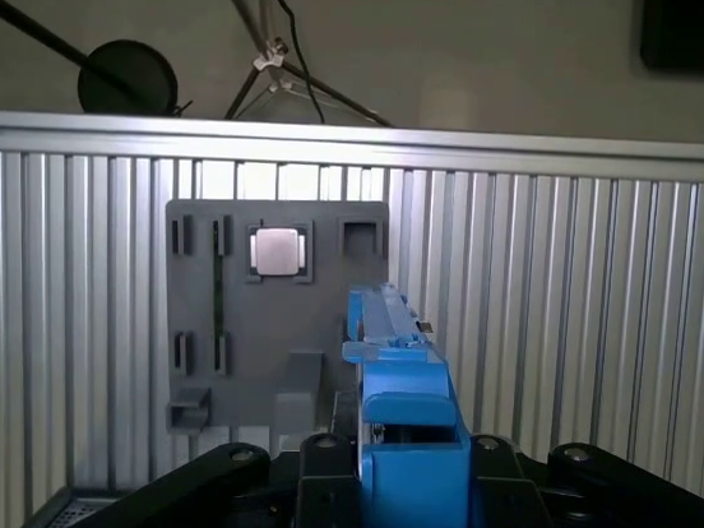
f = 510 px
the small square silver chip at x=277, y=253 camera distance (millimeters):
459
the surface at x=657, y=306 camera distance (millimeters):
496
the surface at x=390, y=143 camera distance (millimeters):
475
